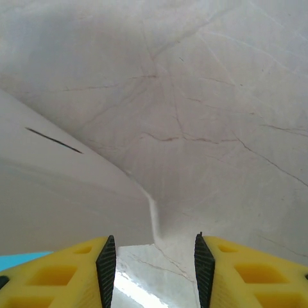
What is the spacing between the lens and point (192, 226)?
0.497ft

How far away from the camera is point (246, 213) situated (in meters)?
0.139

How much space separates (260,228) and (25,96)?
26.5 centimetres

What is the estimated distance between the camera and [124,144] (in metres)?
0.192

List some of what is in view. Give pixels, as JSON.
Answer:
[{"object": "card", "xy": [33, 193]}]

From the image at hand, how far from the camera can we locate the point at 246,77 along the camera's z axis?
157 millimetres

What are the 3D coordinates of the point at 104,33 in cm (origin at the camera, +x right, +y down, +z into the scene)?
(-4.7, -11.3, 23.5)

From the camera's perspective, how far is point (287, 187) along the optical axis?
0.434ft

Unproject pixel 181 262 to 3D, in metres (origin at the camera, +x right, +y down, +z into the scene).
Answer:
(0.017, 0.065, 0.149)

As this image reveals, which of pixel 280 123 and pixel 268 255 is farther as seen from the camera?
pixel 280 123

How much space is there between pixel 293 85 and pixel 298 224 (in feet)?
0.251

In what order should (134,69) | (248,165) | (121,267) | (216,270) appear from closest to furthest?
1. (216,270)
2. (248,165)
3. (121,267)
4. (134,69)

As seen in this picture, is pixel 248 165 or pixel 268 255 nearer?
pixel 268 255

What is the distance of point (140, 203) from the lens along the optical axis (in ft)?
0.545

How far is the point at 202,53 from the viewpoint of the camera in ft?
0.582

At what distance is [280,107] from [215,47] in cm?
6.3

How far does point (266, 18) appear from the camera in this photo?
0.526 feet
